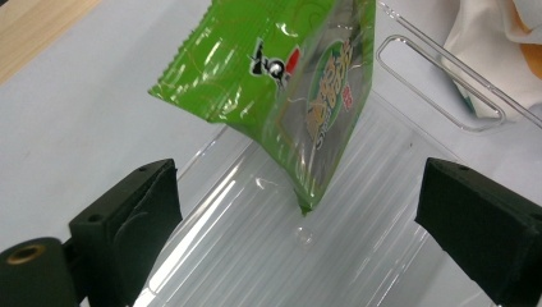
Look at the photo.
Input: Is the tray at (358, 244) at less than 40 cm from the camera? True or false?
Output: true
